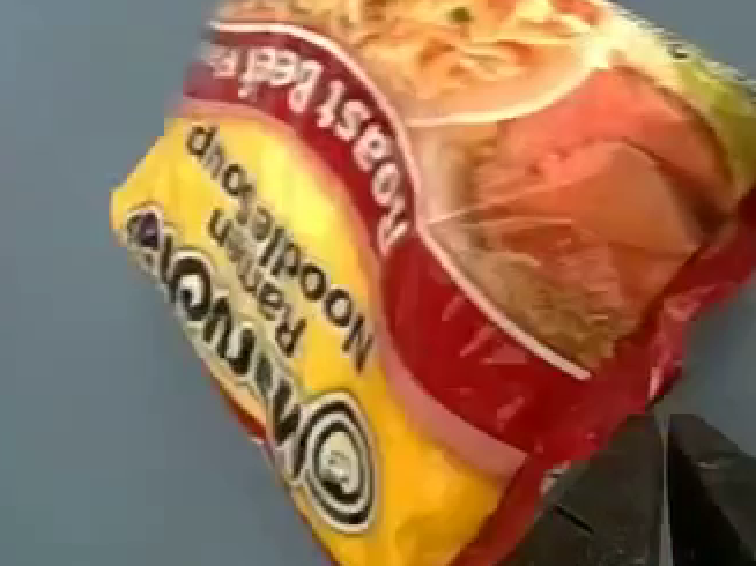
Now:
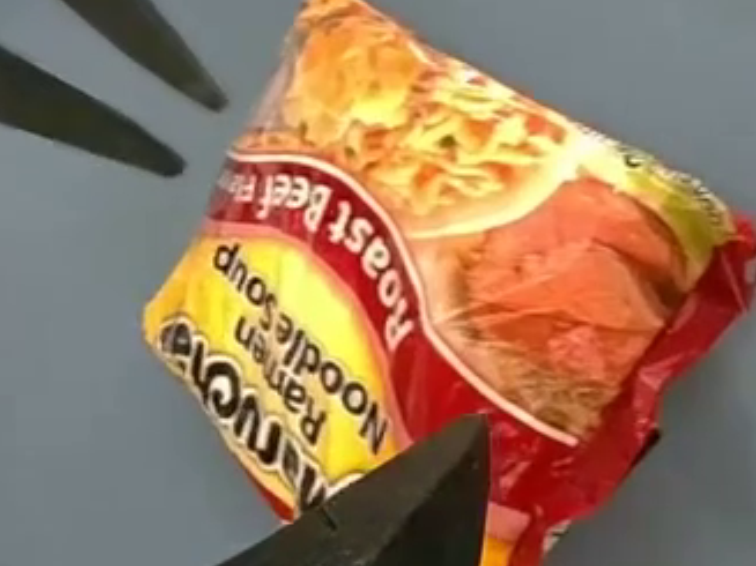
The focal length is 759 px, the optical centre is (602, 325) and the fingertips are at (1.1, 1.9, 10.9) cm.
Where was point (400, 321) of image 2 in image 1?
[394, 222]
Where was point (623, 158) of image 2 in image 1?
[667, 47]
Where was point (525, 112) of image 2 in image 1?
out of view
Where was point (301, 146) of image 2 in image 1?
[291, 14]
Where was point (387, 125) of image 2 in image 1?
out of view
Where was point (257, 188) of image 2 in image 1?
[240, 62]
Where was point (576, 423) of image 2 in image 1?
[588, 355]
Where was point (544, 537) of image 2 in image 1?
[542, 478]
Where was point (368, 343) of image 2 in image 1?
[358, 246]
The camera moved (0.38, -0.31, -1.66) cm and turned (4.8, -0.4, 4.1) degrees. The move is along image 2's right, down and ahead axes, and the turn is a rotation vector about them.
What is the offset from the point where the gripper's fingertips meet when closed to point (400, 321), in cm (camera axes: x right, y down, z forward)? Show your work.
Same point in image 1: (394, 222)
Lens distortion: small
Corrected for the turn = (394, 222) rotated by (-4.8, 0.4, -4.1) degrees = (397, 301)
Parallax in y = 301 - 321 = -20 px
Pixels from centre = 301 - 325 = -24 px
Depth = (focal length * move down - pixels from centre * move ahead) / parallax = (759 * (-0.31) - (-24) * (-1.66)) / (-20) = (-235.29 - 39.84) / (-20) = -275.13 / (-20) = 13.8 cm
Right of the camera = (x - centre x) * depth / focal length = (400 - 602) * 13.8 / 759 = -3.7 cm
Down from the camera = (y - centre y) * depth / focal length = (321 - 325) * 13.8 / 759 = -0.1 cm
From the fingertips = (right, down, depth) - fingertips = (-3.7, -0.1, 13.8) - (1.1, 1.9, 10.9) = (-4.8, -2.0, 2.9) cm
Between the fingers? no
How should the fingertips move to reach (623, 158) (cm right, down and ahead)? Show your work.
Same point in image 1: (667, 47)
Lens distortion: small
Corrected for the turn = (667, 47) rotated by (-4.8, 0.4, -4.1) degrees = (653, 113)
Parallax in y = 113 - 158 = -45 px
Pixels from centre = 113 - 325 = -212 px
Depth = (focal length * move down - pixels from centre * move ahead) / parallax = (759 * (-0.31) - (-212) * (-1.66)) / (-45) = (-235.29 - 351.92) / (-45) = -587.21 / (-45) = 13.0 cm
Right of the camera = (x - centre x) * depth / focal length = (623 - 602) * 13.0 / 759 = 0.4 cm
Down from the camera = (y - centre y) * depth / focal length = (158 - 325) * 13.0 / 759 = -2.9 cm
From the fingertips = (right, down, depth) - fingertips = (0.4, -2.9, 13.0) - (1.1, 1.9, 10.9) = (-0.7, -4.8, 2.1) cm
Between the fingers? no
